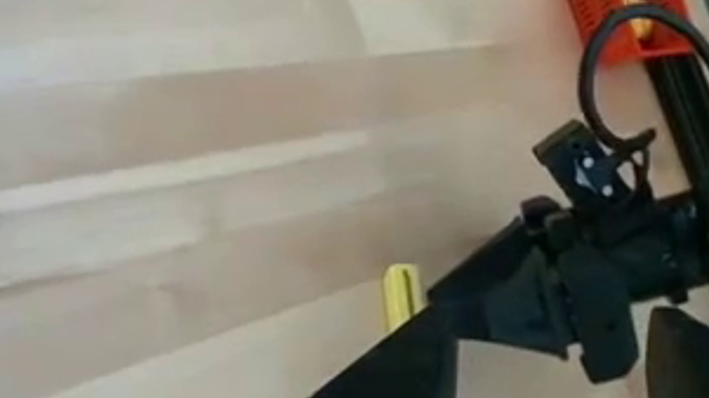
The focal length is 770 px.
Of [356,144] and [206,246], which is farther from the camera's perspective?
[356,144]

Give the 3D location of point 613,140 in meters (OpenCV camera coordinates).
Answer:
(0.136, -0.031, 0.385)

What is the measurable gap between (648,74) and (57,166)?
1.843 ft

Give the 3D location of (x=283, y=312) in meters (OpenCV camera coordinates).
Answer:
(-0.037, 0.063, 0.435)

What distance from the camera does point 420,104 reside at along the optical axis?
53.7 centimetres

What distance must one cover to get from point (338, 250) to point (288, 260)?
34mm

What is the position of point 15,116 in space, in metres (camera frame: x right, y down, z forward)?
(-0.156, -0.039, 0.386)

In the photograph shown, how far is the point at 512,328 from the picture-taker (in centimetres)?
40.1

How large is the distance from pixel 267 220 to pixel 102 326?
10.5 centimetres

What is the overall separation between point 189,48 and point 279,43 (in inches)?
2.33

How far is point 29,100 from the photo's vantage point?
0.392 m

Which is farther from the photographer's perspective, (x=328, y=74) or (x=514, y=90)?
(x=514, y=90)

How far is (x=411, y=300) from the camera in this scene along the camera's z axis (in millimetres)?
477

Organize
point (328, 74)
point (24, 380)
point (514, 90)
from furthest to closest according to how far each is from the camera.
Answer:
point (514, 90)
point (328, 74)
point (24, 380)

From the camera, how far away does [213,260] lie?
1.380 ft

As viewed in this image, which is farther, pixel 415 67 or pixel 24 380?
pixel 415 67

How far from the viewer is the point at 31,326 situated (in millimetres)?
365

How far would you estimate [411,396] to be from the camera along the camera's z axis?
0.076 m

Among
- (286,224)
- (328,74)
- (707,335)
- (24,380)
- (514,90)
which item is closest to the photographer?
(707,335)

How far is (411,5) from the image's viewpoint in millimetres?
559

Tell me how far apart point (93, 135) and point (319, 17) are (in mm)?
171

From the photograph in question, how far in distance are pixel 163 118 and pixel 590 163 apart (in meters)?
0.229

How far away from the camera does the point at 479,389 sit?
0.498 meters
